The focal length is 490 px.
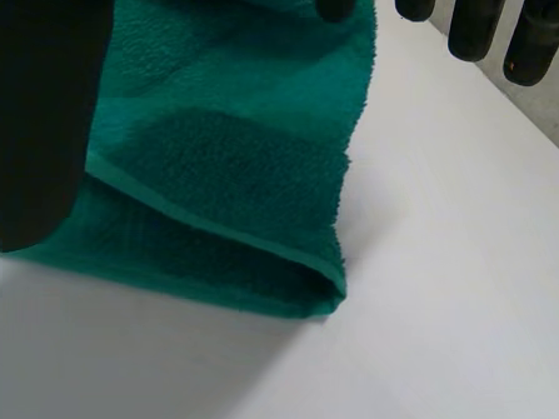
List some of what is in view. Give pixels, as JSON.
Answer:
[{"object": "towel", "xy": [224, 148]}]

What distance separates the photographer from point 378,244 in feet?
0.87

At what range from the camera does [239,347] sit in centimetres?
18.1

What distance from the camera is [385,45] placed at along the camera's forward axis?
47.7 centimetres

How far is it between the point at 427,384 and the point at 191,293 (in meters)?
0.12

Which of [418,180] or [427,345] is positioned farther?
[418,180]

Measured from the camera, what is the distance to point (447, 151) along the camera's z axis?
0.40 metres

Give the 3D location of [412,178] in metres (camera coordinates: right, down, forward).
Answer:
(0.091, -0.022, 0.332)

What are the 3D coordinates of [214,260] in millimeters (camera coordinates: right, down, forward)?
(-25, 20, 198)

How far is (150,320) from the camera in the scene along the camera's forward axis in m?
0.17

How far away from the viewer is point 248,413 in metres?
0.17

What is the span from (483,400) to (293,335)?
0.11m

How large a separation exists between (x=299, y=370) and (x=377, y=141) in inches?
7.64

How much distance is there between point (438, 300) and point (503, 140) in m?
0.31

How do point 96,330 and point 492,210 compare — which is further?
point 492,210

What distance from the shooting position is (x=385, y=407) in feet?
0.66

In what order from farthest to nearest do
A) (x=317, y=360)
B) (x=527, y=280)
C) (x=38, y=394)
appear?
(x=527, y=280)
(x=317, y=360)
(x=38, y=394)

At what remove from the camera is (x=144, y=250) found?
18.5 cm
